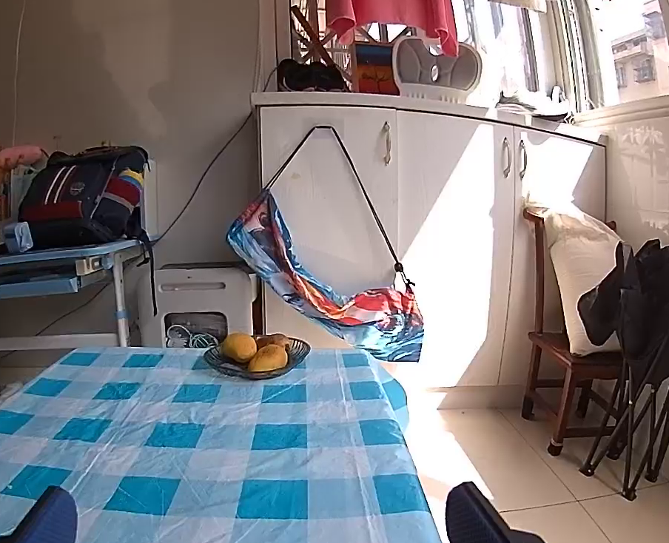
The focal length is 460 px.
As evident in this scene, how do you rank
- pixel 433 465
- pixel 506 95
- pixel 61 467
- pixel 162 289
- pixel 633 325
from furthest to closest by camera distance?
pixel 506 95, pixel 162 289, pixel 433 465, pixel 633 325, pixel 61 467

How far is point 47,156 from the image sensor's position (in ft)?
4.623

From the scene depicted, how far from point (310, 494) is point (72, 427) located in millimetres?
284

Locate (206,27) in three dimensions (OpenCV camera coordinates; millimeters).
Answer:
(-408, -904, 1431)

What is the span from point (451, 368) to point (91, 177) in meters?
1.229

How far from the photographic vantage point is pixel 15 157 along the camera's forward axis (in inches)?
51.90

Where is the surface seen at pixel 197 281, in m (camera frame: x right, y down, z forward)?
(-0.403, 0.024, 1.307)

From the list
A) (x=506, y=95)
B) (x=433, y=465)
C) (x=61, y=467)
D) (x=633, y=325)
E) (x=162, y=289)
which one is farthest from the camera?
(x=506, y=95)

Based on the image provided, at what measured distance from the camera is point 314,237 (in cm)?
132.5

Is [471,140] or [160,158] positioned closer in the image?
[471,140]

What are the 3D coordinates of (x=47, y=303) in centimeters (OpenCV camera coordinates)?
(-106.0, 8.1, 145.8)

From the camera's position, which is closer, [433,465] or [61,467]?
[61,467]

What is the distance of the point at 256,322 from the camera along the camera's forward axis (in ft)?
4.500

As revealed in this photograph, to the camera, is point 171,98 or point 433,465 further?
point 171,98

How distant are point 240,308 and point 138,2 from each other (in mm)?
1217

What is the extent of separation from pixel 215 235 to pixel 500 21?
1575 mm

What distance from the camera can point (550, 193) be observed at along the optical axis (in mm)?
1398

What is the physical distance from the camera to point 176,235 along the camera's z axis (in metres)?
1.510

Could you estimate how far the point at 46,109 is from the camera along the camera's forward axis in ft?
4.539

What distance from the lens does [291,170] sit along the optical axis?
51.16 inches

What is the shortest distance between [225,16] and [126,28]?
361 millimetres

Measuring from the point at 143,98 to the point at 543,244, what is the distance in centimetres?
142.5

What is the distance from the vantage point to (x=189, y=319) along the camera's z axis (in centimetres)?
134.2
